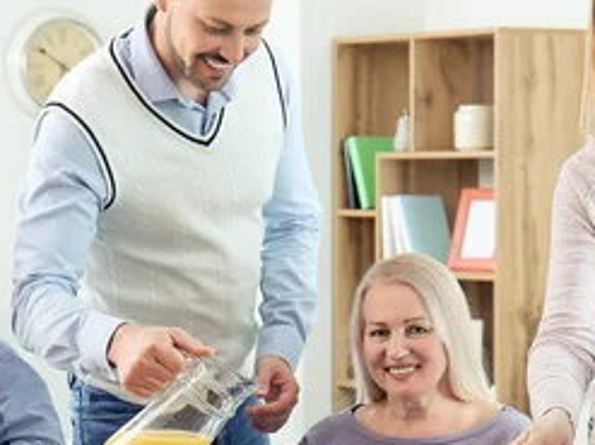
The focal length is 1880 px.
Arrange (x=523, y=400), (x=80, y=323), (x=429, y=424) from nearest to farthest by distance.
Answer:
(x=80, y=323) → (x=429, y=424) → (x=523, y=400)

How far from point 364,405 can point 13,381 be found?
59 cm

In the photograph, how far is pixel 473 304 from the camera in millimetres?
6018

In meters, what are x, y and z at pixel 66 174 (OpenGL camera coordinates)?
(-0.35, 0.07, -2.83)

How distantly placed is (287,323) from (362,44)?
3.38 meters

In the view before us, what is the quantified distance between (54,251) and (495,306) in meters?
3.13

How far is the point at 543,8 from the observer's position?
237 inches

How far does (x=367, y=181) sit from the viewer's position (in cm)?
626

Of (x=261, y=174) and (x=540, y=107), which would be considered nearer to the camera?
(x=261, y=174)

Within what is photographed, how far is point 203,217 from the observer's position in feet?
9.74

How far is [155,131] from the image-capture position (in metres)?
2.91

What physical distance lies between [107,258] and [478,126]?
299 cm

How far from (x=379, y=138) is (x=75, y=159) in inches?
138

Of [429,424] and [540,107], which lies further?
[540,107]

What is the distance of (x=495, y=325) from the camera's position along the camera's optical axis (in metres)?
5.75

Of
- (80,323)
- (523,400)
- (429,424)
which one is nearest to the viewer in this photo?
(80,323)

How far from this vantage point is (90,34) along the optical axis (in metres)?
6.62

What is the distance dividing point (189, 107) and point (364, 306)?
1.58 feet

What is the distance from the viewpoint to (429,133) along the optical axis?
611 centimetres

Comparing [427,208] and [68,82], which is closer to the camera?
[68,82]

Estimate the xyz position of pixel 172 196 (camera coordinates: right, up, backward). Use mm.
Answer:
(-194, 41, -2930)

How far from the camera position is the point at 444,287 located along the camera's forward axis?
313 cm

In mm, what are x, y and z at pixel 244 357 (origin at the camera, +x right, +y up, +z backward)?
(-88, -224, -3121)
